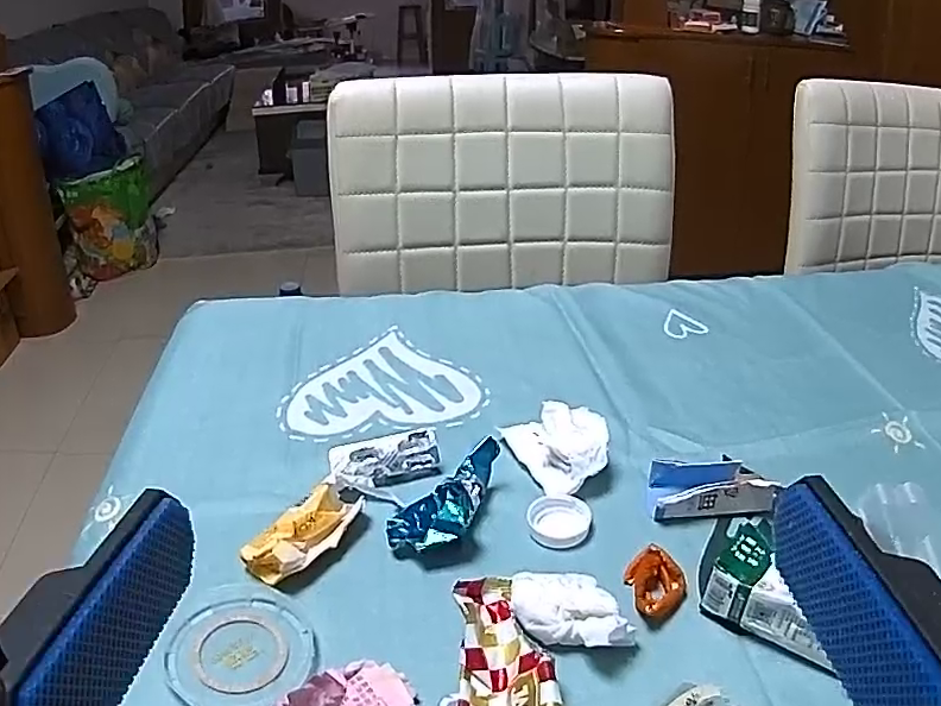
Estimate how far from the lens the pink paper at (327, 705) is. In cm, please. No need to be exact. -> 27 cm
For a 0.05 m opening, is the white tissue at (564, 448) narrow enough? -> Nope
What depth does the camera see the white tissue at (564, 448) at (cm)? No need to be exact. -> 49 cm
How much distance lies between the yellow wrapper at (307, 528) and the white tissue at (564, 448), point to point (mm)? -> 180 mm
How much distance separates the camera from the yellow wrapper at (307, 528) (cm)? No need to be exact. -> 42 cm
